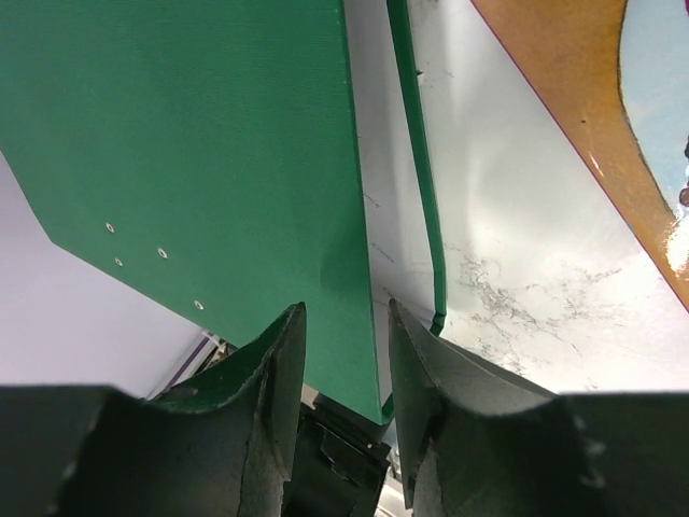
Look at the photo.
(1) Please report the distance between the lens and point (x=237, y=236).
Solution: Around 8 in
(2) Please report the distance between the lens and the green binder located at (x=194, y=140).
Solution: Around 7 in
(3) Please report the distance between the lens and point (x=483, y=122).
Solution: Around 5 in
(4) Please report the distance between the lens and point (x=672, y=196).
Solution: Around 4 in
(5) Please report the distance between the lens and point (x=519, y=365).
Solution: Around 10 in
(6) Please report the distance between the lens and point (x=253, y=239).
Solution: Around 7 in
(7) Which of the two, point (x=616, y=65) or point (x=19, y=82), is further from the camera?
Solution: Point (x=19, y=82)
